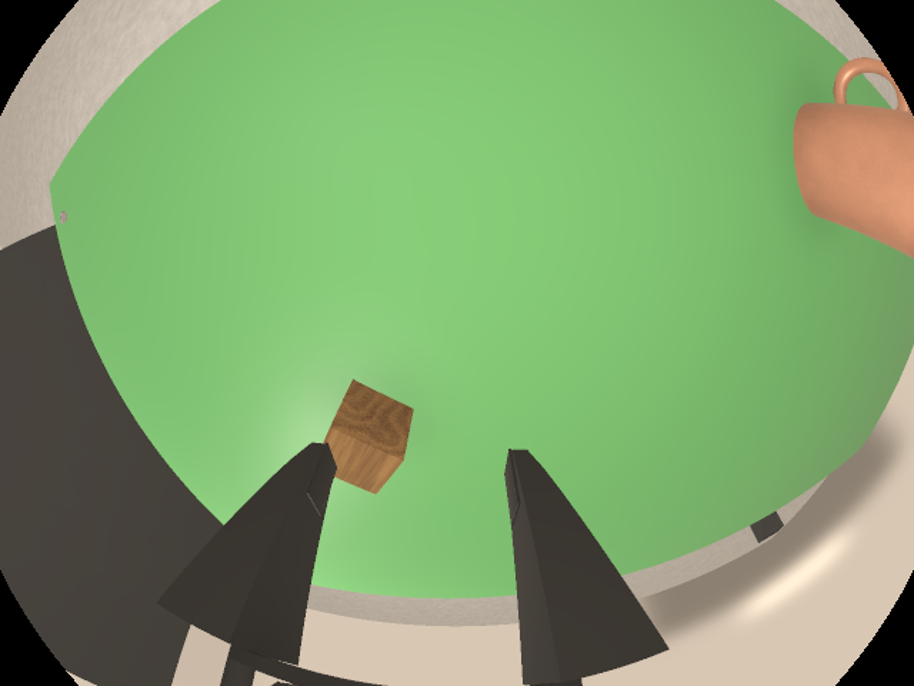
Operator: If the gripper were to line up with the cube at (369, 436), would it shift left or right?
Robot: The lateral correction needed for the cube at (369, 436) is to the left.
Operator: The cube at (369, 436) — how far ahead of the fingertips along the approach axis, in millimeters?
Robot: The along-axis distance from the fingertips to the cube at (369, 436) works out to 14 millimeters.
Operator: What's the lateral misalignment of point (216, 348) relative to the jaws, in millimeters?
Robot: The lateral shift required before the jaws line up with point (216, 348) is 135 millimeters left.
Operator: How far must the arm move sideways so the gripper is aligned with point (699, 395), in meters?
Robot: The arm's lateral step to align the jaws with point (699, 395) is 0.183 meters right.
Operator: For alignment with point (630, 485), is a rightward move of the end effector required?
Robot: Yes
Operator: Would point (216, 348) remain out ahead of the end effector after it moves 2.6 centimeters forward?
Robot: Yes
